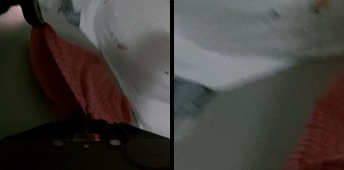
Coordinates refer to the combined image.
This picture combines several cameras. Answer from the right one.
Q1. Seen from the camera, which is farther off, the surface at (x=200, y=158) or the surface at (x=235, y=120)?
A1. The surface at (x=235, y=120).

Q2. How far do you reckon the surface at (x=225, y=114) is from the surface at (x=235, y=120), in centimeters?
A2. Roughly 5.2 cm.

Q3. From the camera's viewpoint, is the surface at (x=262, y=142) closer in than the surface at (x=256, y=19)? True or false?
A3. True.

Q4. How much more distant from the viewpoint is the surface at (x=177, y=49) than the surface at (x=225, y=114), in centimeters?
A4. Roughly 20.0 cm.

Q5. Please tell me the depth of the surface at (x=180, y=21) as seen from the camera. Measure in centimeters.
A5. Roughly 67.9 cm.

